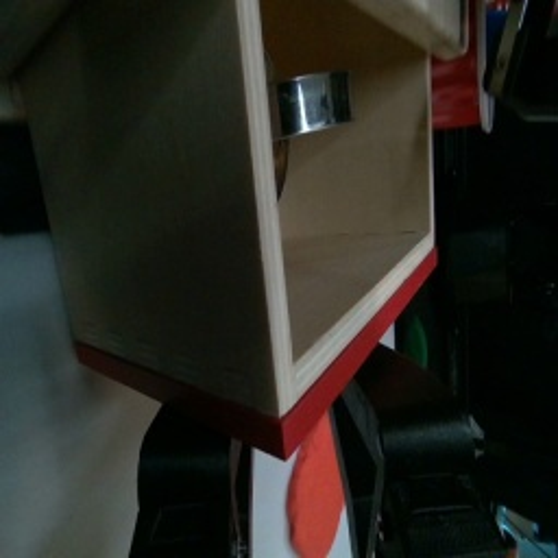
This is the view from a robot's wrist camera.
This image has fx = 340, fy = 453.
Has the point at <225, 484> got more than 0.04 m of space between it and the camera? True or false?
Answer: true
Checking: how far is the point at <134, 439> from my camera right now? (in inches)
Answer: approx. 4.7 in
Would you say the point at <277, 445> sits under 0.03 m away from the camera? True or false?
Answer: false
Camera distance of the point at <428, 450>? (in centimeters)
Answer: approx. 7.2 cm
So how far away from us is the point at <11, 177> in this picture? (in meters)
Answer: approx. 0.092 m
